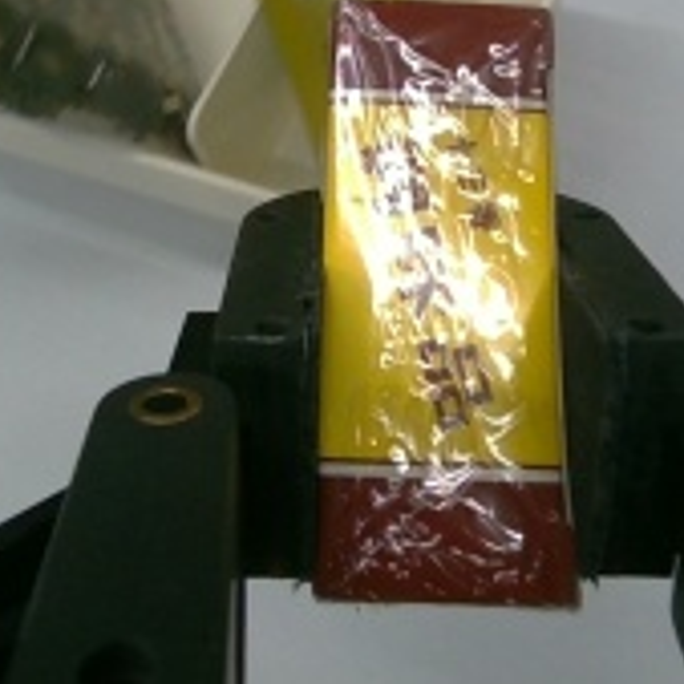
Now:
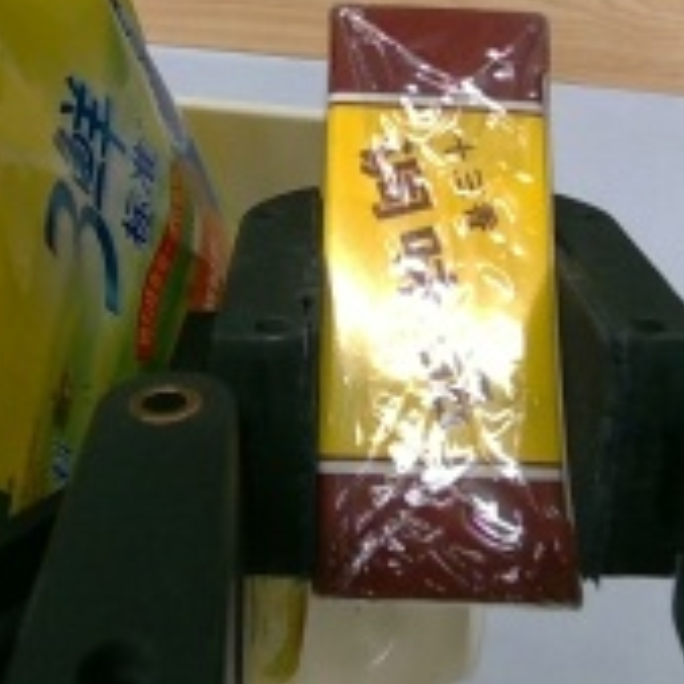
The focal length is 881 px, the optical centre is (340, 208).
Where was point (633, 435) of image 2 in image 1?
on the gripper
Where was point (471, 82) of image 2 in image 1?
moved
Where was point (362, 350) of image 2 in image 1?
moved
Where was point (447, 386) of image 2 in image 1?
moved
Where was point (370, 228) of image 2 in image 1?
moved
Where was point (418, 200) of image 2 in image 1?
moved
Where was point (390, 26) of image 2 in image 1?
on the gripper
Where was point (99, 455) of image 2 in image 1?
on the gripper
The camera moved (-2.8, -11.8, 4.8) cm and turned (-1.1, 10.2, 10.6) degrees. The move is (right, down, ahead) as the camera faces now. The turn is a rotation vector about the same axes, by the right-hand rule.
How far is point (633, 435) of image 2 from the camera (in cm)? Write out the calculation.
Match in image 1: it moves with the camera, so can't triangulate
Depth ≈ 7.6 cm
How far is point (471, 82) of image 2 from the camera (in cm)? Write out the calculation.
Match in image 1: it moved, so can't triangulate
Depth ≈ 10.0 cm
